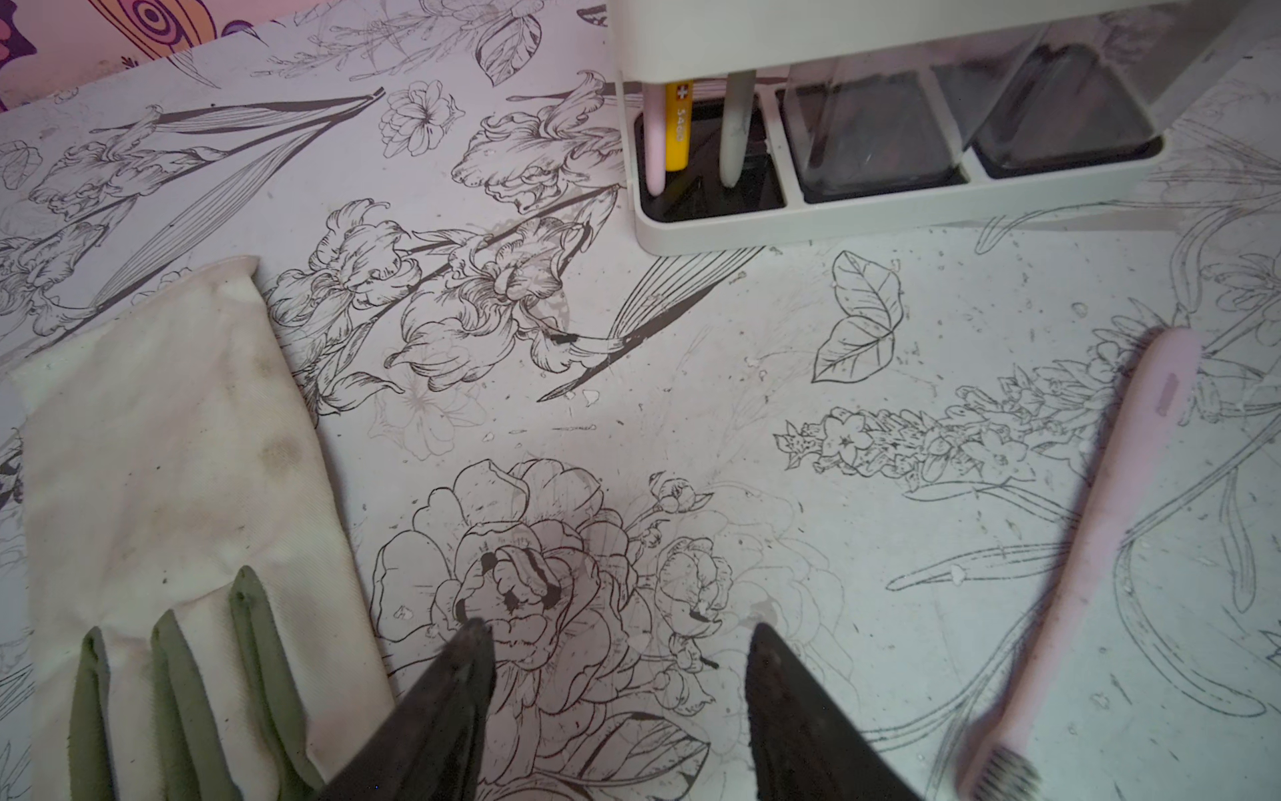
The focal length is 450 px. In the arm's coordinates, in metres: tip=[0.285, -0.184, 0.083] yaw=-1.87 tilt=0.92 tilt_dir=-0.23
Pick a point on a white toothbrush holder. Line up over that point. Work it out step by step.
White toothbrush holder: at (728, 235)
Where the gripper would land: (640, 636)
Error right in the picture ≈ 0.046 m
Error up in the picture ≈ 0.156 m
Picture right, in the arm's axes = (cos(yaw), sin(yaw)) = (cos(-1.87), sin(-1.87)) = (-0.295, -0.956)
Picture up, in the arm's axes = (-sin(yaw), cos(yaw)) = (0.956, -0.295)
Move = error right × picture right + error up × picture up = 0.046 × (-0.295, -0.956) + 0.156 × (0.956, -0.295) = (0.136, -0.090) m
New position = tip + move = (0.285, -0.184) + (0.136, -0.090) = (0.421, -0.274) m
Length of the move = √(0.136² + (-0.090)²) = 0.163 m
Already lined up (within 0.02 m)? 0.163 ≥ 0.02, so no
